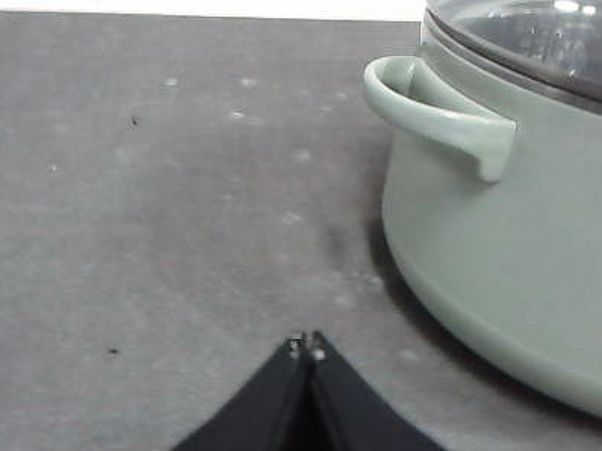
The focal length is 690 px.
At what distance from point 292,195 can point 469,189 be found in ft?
0.60

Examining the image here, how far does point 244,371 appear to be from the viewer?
11.94 inches

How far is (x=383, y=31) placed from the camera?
30.58 inches

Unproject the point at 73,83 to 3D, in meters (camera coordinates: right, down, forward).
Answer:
(-0.186, -0.116, 0.563)

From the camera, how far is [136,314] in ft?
1.08

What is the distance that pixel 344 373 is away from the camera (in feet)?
0.36

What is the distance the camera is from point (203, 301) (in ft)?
1.12

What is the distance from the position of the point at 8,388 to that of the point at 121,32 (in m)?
0.48

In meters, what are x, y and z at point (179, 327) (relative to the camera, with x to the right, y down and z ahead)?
(-0.057, 0.048, 0.324)

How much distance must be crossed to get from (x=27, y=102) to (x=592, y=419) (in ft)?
1.45

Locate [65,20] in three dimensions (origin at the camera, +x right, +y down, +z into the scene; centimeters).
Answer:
(-24.1, -21.1, 70.6)

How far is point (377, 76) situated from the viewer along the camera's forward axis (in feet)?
0.91

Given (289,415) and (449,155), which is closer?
(289,415)

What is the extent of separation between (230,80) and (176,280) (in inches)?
11.39

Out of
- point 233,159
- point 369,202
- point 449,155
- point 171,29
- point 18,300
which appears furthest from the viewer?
point 171,29

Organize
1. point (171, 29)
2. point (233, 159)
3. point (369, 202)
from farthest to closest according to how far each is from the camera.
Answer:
1. point (171, 29)
2. point (233, 159)
3. point (369, 202)

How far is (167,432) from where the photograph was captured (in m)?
0.27

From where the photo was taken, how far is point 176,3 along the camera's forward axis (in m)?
0.76

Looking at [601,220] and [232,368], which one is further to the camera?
[232,368]

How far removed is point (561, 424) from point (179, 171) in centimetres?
27.7

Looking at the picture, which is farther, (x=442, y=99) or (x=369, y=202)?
(x=369, y=202)

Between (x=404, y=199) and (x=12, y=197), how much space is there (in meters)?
0.24

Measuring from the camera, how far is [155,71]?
1.975 ft
